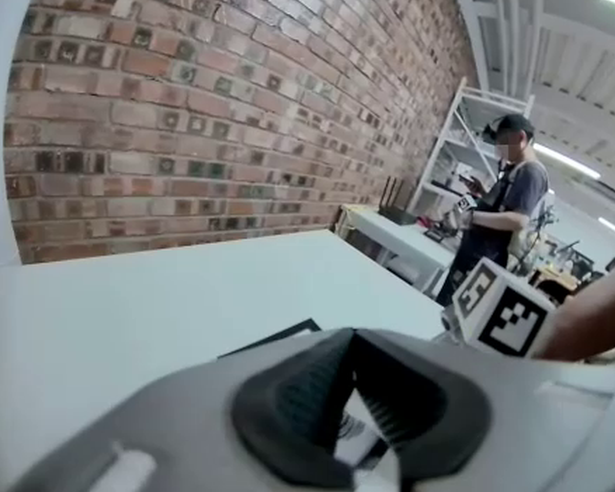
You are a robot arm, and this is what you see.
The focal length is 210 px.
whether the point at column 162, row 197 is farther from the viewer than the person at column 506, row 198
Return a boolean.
false
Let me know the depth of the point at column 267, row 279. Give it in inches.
16.4 in
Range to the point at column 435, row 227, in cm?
116.5 cm
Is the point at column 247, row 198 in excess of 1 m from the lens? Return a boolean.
false
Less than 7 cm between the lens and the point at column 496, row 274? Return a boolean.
false
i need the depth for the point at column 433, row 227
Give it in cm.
119.0 cm
